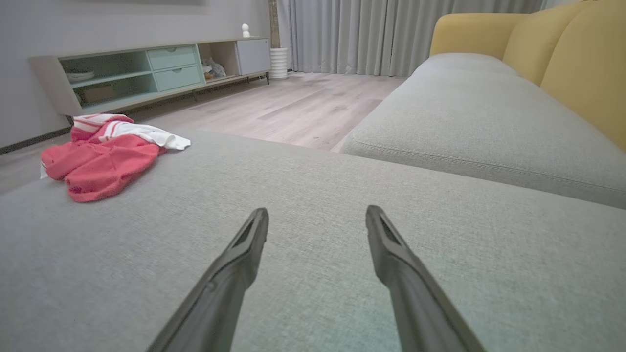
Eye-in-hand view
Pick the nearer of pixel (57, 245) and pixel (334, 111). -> pixel (57, 245)
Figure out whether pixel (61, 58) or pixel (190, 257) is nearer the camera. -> pixel (190, 257)
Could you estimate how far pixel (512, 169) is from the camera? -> 40.9 centimetres
